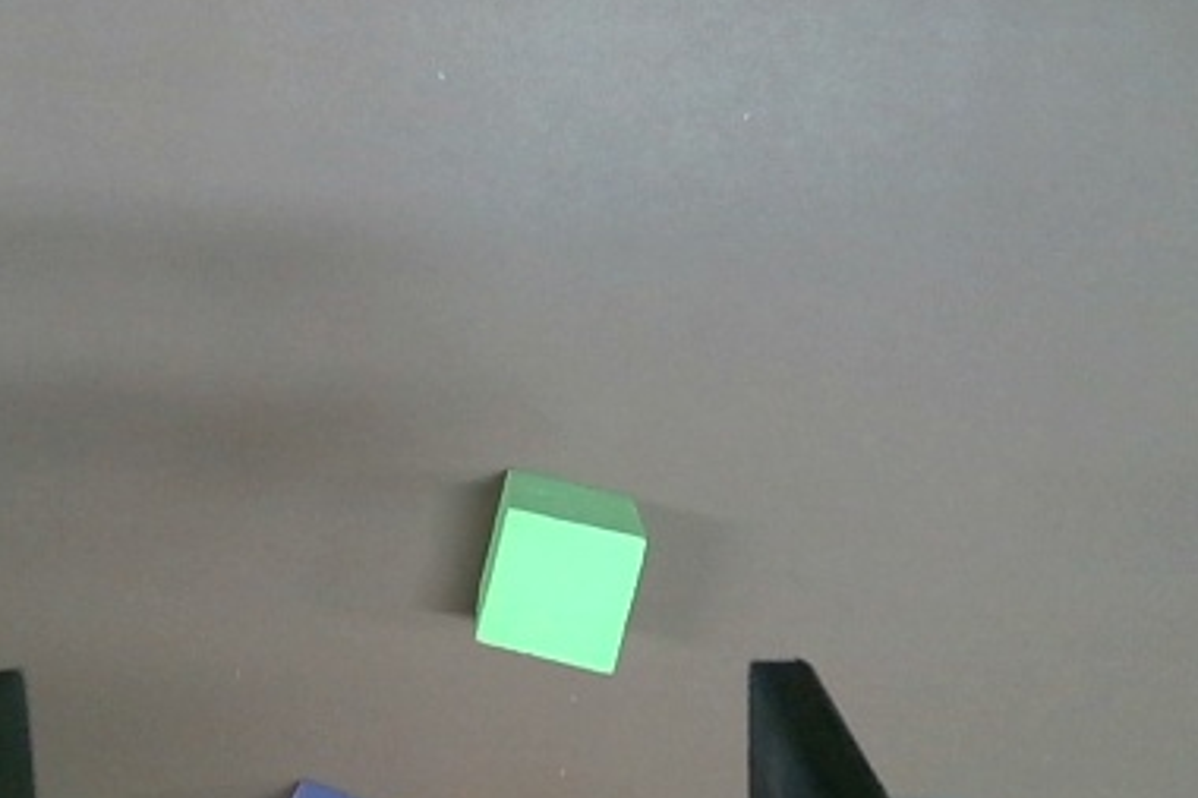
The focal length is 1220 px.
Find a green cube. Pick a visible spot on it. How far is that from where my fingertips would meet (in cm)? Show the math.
Where the fingertips would meet: pixel (393, 679), depth ≈ 16.4 cm
Green cube: pixel (562, 575), depth ≈ 50.6 cm
Forward = object depth - fingertip depth = 50.6 - 16.4 = 34.2 cm
Right of the fingertips ≈ 4.8 cm
Down from the fingertips ≈ 8.1 cm
Distance = sqrt(forward^2 + right^2 + down^2) = sqrt(34.2^2 + 4.8^2 + 8.1^2) = 35.5 cm
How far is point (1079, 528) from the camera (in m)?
0.568
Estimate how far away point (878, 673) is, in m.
0.572
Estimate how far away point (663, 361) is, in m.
0.556
